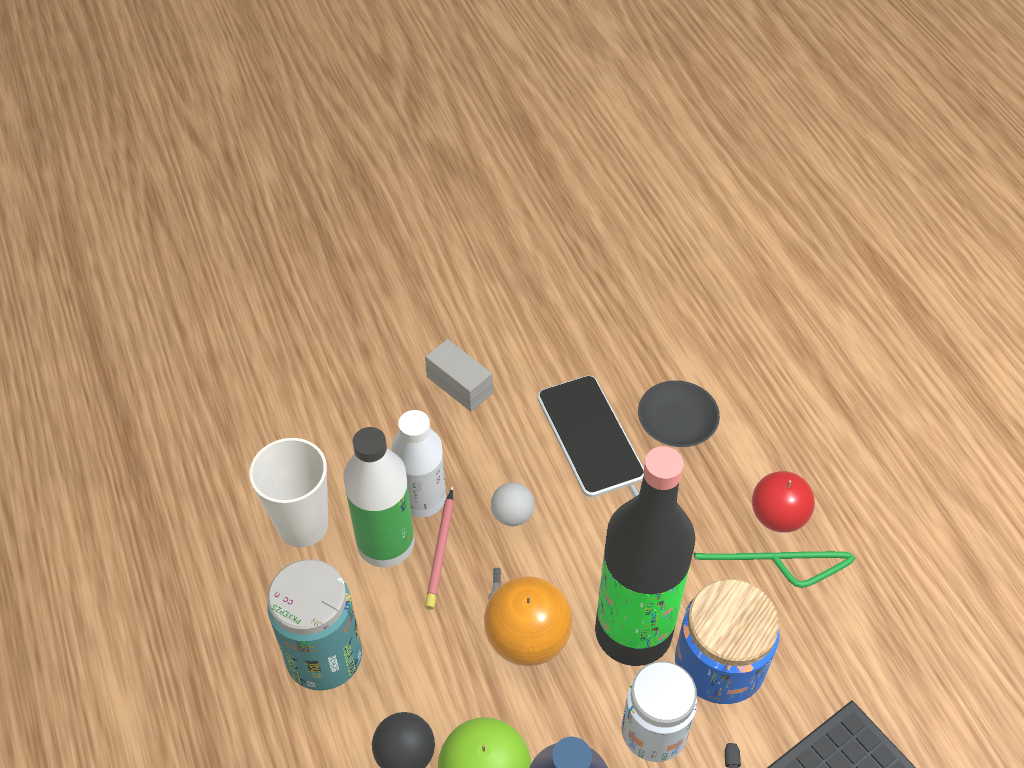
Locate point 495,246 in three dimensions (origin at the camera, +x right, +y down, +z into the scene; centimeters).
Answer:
(-2.0, -16.8, 152.4)

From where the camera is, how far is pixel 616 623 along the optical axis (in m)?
1.144

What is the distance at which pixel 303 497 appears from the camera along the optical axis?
3.897 ft

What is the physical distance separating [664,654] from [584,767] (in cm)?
28.5

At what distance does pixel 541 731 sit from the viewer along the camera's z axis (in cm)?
116.1

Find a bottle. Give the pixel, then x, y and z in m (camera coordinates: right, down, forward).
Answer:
(645, 566), at (0.112, 0.153, 1.047)

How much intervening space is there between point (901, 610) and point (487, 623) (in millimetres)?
413

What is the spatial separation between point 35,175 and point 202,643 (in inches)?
28.12

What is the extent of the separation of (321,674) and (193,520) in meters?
0.247

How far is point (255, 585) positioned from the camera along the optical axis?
4.104 feet

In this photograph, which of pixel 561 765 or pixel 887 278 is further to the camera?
pixel 887 278

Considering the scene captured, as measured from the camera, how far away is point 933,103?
1.680 meters

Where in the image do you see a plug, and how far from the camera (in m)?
[732, 755], 1.138 m

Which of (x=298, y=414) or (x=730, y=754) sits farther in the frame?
(x=298, y=414)

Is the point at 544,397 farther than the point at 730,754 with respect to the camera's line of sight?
Yes

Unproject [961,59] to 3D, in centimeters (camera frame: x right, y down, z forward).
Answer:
(62.4, -45.0, 173.4)

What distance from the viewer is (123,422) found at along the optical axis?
1369mm

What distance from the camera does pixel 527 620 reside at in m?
1.146

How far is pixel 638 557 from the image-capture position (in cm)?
104.5
